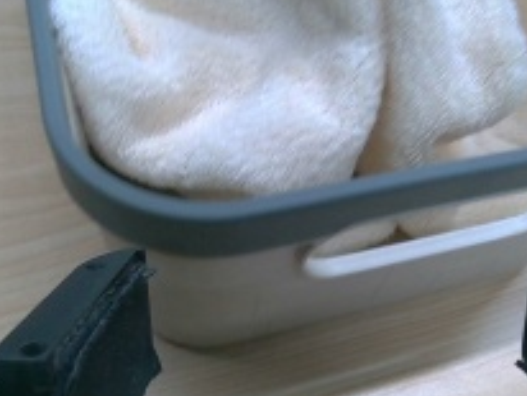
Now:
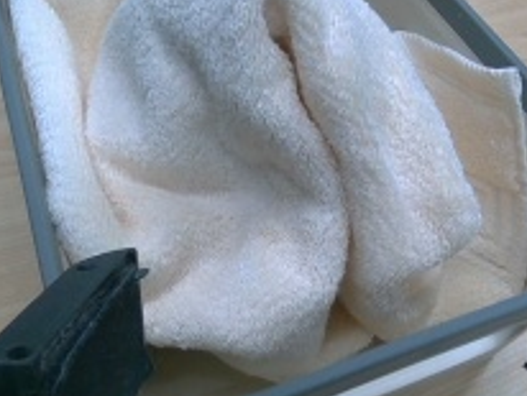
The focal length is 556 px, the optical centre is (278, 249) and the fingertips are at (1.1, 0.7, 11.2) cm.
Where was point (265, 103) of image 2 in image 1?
out of view
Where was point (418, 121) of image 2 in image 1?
out of view
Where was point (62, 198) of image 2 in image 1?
[66, 3]
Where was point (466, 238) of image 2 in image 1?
[515, 98]
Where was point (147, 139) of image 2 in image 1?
out of view
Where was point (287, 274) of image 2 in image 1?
[313, 111]
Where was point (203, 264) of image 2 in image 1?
[218, 104]
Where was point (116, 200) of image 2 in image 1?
[128, 26]
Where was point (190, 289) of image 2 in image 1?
[201, 125]
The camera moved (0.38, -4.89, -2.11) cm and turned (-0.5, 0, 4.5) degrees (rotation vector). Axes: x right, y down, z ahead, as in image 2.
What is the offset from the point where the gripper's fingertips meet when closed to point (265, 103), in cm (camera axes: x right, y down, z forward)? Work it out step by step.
Match in image 1: out of view, so can't triangulate
Depth by eye ≈ 15.6 cm
Right of the camera = (x − centre x) × depth ÷ focal length = (265 − 278) × 15.6 ÷ 556 = -0.4 cm
Down from the camera = (y − centre y) × depth ÷ focal length = (103 − 249) × 15.6 ÷ 556 = -4.1 cm
From the fingertips = (right, down, depth) − fingertips = (-0.4, -4.1, 15.6) − (1.1, 0.7, 11.2) = (-1.5, -4.8, 4.4) cm
Between the fingers? no
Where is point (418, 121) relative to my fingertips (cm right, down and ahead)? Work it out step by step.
Match in image 1: out of view, so can't triangulate
Depth by eye ≈ 17.6 cm
Right of the camera = (x − centre x) × depth ÷ focal length = (418 − 278) × 17.6 ÷ 556 = 4.4 cm
Down from the camera = (y − centre y) × depth ÷ focal length = (121 − 249) × 17.6 ÷ 556 = -4.1 cm
From the fingertips = (right, down, depth) − fingertips = (4.4, -4.1, 17.6) − (1.1, 0.7, 11.2) = (3.3, -4.8, 6.4) cm
Between the fingers? no
